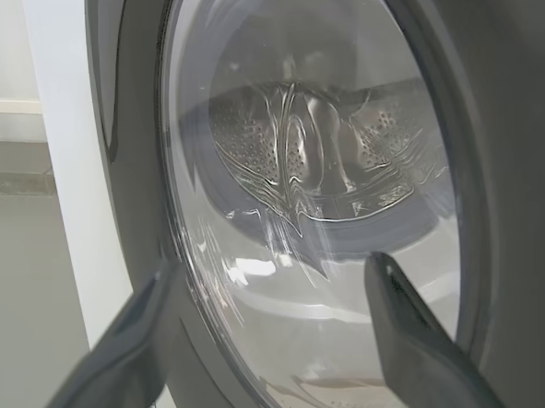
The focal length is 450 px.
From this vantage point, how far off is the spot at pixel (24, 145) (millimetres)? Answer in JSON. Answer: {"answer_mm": 1347}
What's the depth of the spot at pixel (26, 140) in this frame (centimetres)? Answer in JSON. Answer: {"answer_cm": 134.3}
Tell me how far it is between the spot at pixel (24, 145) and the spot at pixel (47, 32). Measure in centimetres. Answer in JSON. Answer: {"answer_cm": 109.7}
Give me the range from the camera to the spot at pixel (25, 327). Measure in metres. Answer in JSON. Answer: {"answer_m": 0.802}
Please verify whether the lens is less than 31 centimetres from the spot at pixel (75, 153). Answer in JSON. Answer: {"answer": false}
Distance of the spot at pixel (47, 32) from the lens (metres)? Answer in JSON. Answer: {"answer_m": 0.392}
